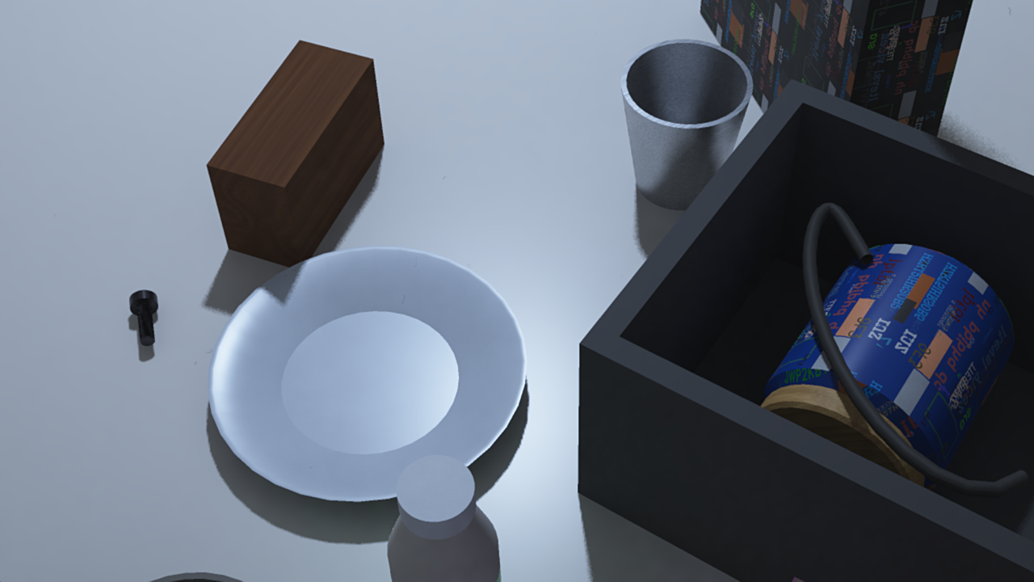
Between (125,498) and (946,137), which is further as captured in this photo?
(946,137)

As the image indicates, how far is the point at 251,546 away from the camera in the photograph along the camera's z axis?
0.72m

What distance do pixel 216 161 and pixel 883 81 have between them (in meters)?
0.36

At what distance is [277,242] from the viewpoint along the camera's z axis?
32.31 inches

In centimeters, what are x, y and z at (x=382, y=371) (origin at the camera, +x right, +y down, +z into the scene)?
(-7.1, 4.2, 78.1)

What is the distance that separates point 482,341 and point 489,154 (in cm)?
15.1

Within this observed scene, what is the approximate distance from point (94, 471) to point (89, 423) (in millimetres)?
30

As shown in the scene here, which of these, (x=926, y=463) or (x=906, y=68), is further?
(x=906, y=68)

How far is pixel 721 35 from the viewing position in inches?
36.97

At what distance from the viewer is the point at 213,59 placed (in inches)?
37.40

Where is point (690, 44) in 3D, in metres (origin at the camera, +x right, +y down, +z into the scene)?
(0.097, -0.138, 0.835)

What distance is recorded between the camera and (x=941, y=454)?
2.196 ft

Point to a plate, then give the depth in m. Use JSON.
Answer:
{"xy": [365, 370], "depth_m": 0.782}

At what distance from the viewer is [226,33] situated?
0.97 meters

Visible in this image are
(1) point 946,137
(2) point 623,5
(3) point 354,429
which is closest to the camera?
(3) point 354,429

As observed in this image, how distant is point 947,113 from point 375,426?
403 millimetres

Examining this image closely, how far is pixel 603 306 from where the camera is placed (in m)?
0.81

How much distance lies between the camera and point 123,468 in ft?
2.46
